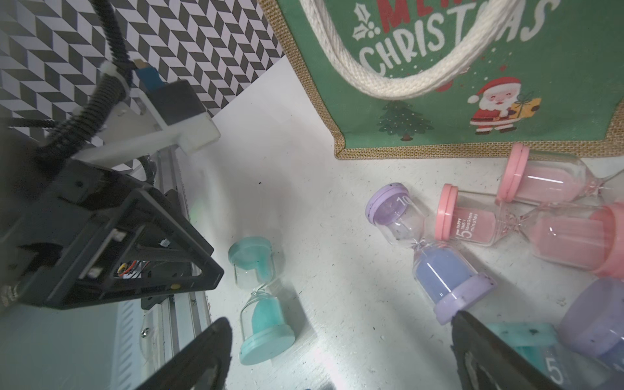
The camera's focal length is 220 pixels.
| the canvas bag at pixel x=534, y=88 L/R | Right |
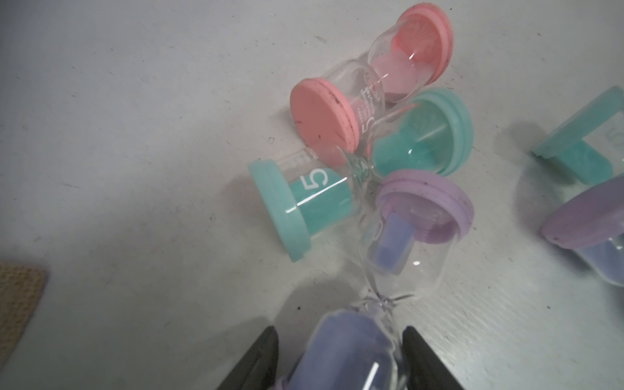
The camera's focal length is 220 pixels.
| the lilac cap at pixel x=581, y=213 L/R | Right |
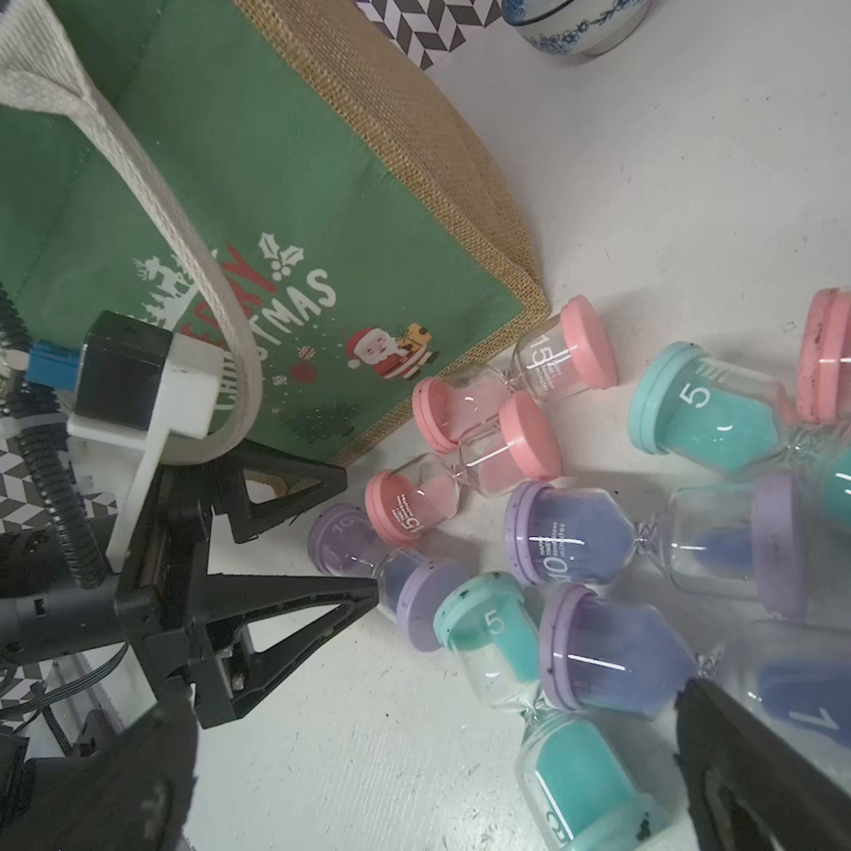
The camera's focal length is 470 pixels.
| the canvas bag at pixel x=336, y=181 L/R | Left |
